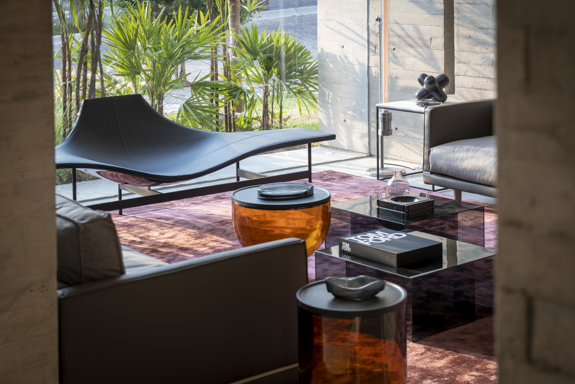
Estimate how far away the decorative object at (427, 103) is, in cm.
794.9
